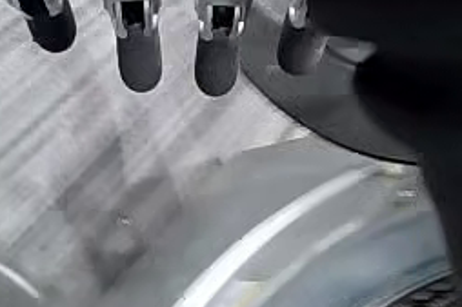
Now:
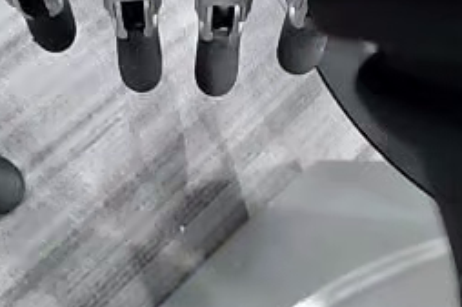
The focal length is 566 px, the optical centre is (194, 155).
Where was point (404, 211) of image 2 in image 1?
[309, 169]
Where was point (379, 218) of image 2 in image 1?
[291, 179]
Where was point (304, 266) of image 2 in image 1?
[235, 225]
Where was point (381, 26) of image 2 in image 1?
on the gripper
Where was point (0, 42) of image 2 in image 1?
out of view
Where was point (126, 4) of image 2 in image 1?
on the gripper
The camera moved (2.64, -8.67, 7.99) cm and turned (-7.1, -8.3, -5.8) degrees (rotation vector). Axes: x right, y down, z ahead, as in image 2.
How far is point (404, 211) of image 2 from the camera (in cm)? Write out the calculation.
In image 1: (309, 169)
Lens distortion: small
With the camera's turn undone = (309, 169) rotated by (7.1, 8.3, 5.8) degrees = (400, 114)
Shift in y = 114 - 211 = -97 px
Pixels from centre = 114 - 155 = -41 px
Depth = (focal length * move down - pixels from centre * move ahead) / shift = (566 * (-8.67) - (-41) * 7.99) / (-97) = (-4907.22 - (-327.59)) / (-97) = -4579.63 / (-97) = 47.2 cm
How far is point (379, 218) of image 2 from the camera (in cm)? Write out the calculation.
In image 1: (291, 179)
Lens distortion: small
With the camera's turn undone = (291, 179) rotated by (7.1, 8.3, 5.8) degrees = (379, 123)
Shift in y = 123 - 218 = -95 px
Pixels from centre = 123 - 155 = -32 px
Depth = (focal length * move down - pixels from centre * move ahead) / shift = (566 * (-8.67) - (-32) * 7.99) / (-95) = (-4907.22 - (-255.68)) / (-95) = -4651.54 / (-95) = 49.0 cm
